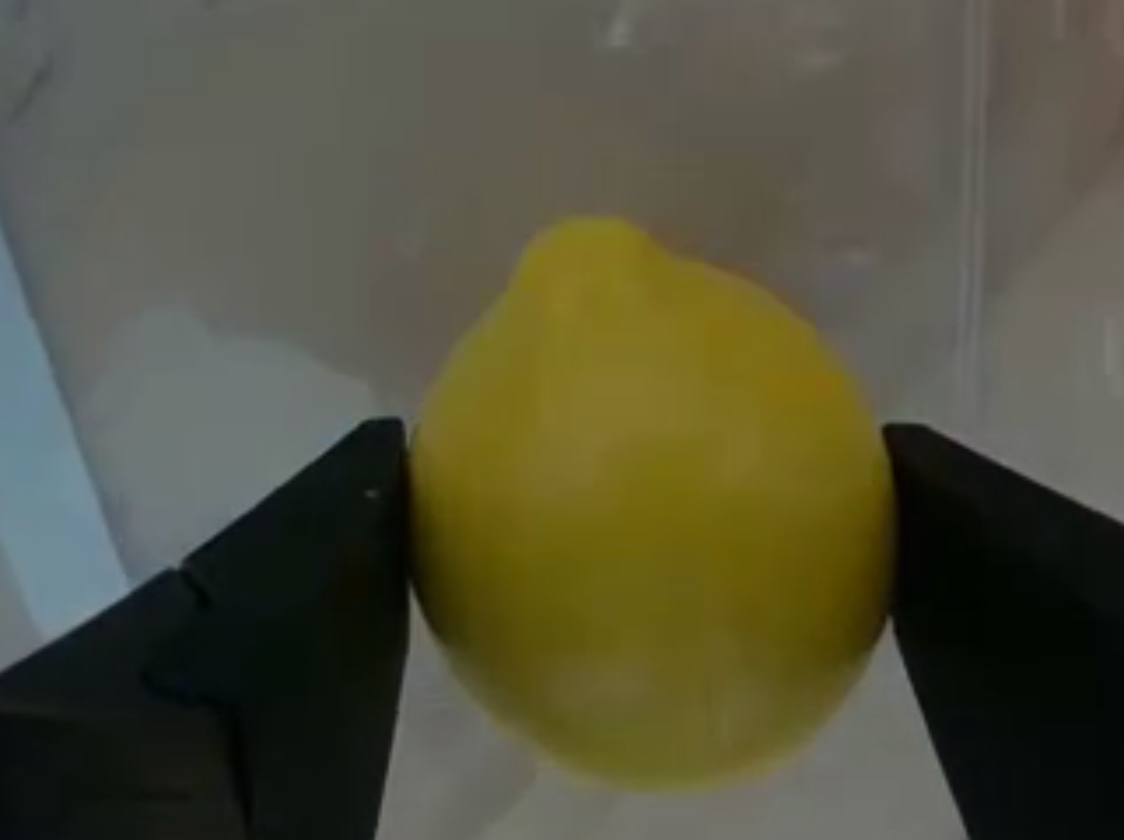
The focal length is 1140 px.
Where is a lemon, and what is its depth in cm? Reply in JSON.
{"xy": [649, 453], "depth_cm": 8.3}
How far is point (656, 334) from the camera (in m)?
0.09
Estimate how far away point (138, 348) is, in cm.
11.8
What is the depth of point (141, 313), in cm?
11.7
